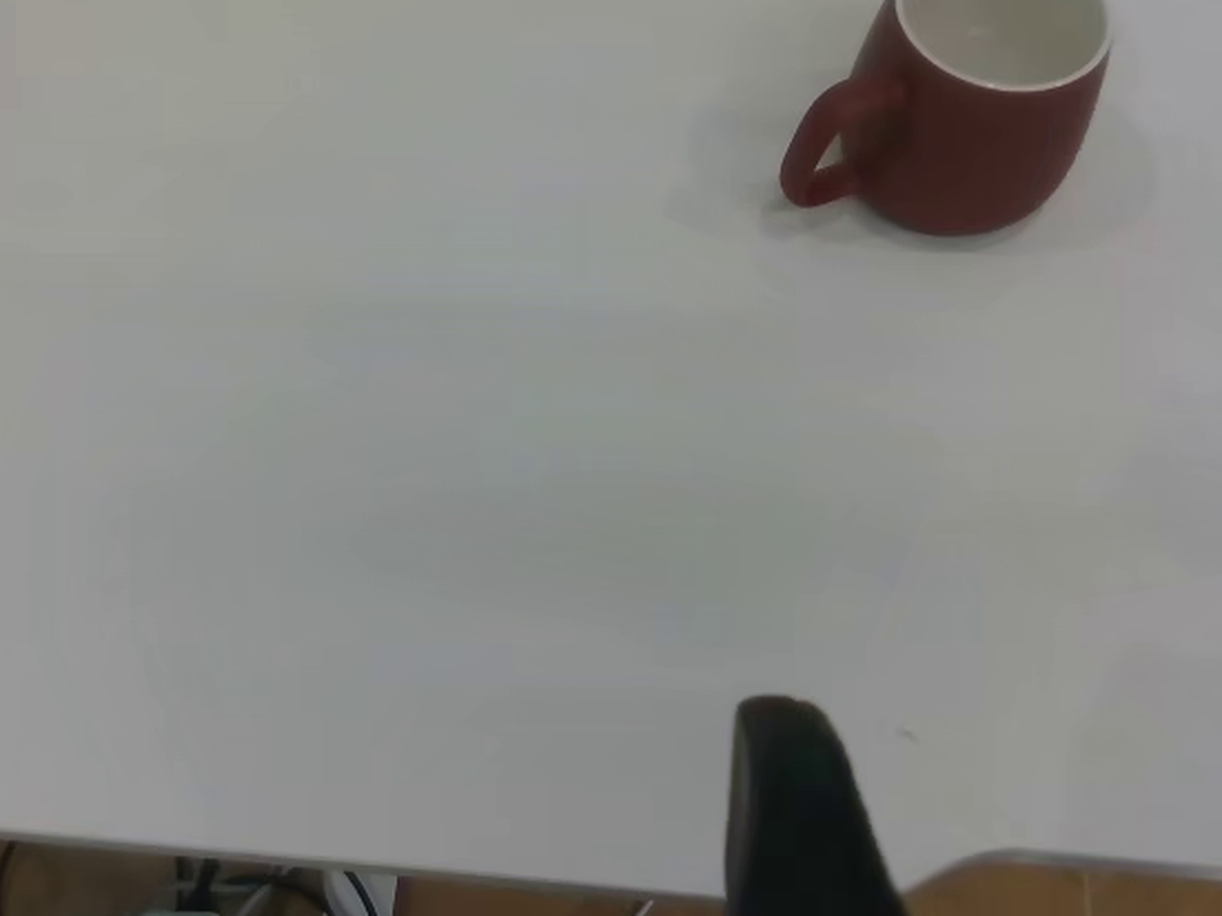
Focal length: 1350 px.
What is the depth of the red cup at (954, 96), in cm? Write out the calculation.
Real span ≈ 9.7 cm
Opposite edges: (866, 38), (1067, 172)
Apparent span = √((1067 − 866)² + (172 − 38)²) = 242 px
Distance from the camera = focal length × real span ÷ apparent span = 1350 × 9.7 ÷ 242 = 54.1 cm
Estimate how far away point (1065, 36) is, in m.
0.520
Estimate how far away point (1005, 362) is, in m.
0.535
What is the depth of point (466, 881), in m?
0.452
